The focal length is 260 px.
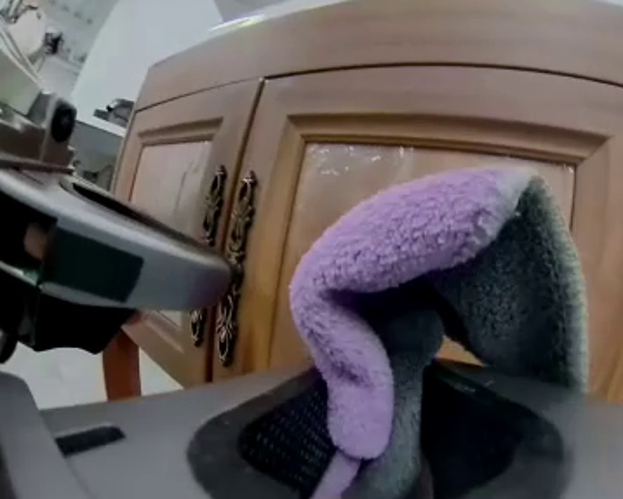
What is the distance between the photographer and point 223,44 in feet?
0.774

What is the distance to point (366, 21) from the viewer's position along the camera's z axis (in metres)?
0.148

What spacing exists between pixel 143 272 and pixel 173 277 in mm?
12

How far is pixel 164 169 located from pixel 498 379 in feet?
1.101

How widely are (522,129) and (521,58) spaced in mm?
47

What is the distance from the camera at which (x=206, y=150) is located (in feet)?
0.777

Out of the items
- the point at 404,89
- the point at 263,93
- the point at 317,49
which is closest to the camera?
the point at 404,89

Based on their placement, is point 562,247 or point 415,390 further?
point 415,390

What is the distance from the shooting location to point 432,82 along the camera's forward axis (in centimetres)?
12.3

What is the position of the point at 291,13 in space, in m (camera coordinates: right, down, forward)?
(-0.031, -0.208, 0.189)

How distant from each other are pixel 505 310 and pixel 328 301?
6.0 centimetres

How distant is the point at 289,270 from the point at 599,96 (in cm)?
21.4

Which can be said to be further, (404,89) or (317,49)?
(317,49)

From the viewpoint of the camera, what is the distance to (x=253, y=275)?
7.35 inches

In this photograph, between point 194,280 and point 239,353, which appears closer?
point 194,280

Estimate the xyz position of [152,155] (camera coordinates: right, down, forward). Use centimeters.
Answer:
(-19.9, -10.9, 30.4)

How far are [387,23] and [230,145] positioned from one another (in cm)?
14.9

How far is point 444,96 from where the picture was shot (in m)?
0.119

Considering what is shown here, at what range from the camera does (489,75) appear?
10.5 centimetres

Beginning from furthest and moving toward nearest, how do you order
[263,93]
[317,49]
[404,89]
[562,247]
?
[263,93] → [317,49] → [404,89] → [562,247]

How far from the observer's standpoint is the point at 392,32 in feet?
0.450

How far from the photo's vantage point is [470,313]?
8.2cm

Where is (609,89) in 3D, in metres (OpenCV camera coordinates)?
(0.152, -0.086, 0.066)
